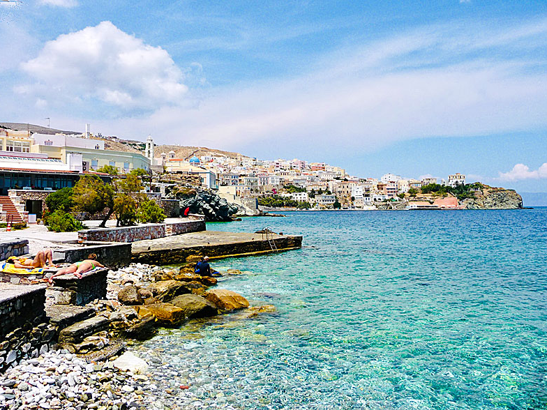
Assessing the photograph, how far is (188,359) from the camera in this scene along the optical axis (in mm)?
9440

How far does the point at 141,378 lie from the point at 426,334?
8243 mm

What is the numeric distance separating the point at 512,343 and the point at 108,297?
12105 mm

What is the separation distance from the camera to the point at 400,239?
45.8 metres

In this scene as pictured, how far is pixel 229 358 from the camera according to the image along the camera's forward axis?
379 inches

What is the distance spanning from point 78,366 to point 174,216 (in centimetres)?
3853

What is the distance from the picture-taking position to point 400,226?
7396 centimetres

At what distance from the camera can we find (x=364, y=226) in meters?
70.1

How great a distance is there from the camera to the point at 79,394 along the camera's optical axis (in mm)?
6978

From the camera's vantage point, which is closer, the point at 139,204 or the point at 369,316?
the point at 369,316

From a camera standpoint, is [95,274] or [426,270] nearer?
[95,274]

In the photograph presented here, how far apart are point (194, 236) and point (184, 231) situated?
2303mm

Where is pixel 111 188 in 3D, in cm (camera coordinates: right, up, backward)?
(-1129, 114, -2860)

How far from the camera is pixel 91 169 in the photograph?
154 ft

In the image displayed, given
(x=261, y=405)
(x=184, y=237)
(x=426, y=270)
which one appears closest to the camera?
(x=261, y=405)

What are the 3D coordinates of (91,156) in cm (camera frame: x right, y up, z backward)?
(-2268, 602, -5085)

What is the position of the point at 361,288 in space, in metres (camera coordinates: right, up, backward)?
(4.02, -3.80, -18.62)

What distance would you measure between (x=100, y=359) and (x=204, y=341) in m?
2.91

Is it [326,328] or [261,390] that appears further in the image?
[326,328]

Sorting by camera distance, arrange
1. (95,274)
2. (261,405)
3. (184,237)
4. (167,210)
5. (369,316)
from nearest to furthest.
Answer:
(261,405) → (95,274) → (369,316) → (184,237) → (167,210)

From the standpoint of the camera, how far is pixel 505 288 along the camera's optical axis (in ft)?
63.8

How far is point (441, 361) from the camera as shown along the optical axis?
33.1 feet

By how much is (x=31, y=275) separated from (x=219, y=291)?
20.0ft
